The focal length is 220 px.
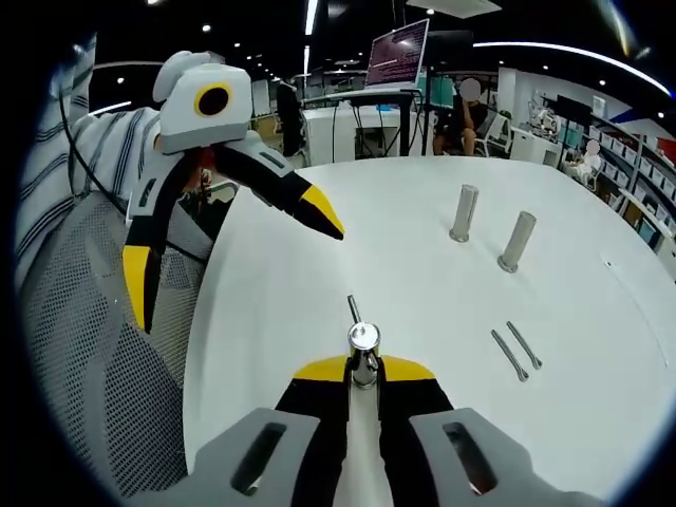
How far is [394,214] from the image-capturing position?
0.289m

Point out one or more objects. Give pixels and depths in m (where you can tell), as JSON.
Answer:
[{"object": "metal pin", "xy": [364, 346], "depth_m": 0.092}, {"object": "cotter pin", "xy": [353, 308]}, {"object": "loose cotter pins", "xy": [509, 355], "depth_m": 0.132}]

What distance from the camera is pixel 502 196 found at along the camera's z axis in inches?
13.36

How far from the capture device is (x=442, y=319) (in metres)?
0.166

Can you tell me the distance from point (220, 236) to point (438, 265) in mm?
285

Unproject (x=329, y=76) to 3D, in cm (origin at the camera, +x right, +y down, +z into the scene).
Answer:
(-53.7, -417.7, 384.8)

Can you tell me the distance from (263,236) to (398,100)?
54.6 centimetres

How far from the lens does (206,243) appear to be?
0.849 feet

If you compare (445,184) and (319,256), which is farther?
(445,184)

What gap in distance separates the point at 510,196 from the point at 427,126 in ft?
4.911

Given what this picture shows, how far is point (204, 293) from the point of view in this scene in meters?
0.198

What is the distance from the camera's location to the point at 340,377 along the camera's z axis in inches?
3.29

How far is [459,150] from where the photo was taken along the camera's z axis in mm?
1734

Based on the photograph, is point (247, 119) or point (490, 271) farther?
point (490, 271)

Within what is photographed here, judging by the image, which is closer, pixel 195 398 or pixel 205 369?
pixel 195 398

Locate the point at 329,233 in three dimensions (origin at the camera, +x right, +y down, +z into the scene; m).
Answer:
(-0.019, -0.020, 0.180)

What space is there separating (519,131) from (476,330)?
3429mm

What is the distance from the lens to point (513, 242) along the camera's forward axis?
185 mm
